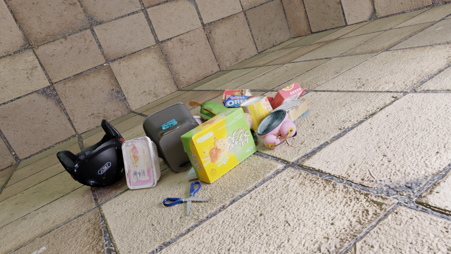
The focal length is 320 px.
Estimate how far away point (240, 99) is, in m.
1.361
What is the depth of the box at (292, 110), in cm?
117.8
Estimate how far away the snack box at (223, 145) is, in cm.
99.9
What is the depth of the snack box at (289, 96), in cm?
129.9
